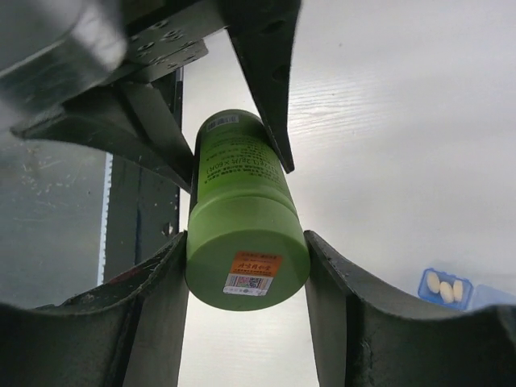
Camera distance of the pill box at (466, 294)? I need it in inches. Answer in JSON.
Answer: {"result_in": 10.9}
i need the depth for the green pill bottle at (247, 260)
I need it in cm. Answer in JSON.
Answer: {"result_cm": 11.8}
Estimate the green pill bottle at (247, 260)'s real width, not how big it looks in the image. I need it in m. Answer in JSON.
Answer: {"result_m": 0.043}
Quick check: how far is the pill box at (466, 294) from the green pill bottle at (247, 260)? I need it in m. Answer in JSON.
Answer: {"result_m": 0.254}
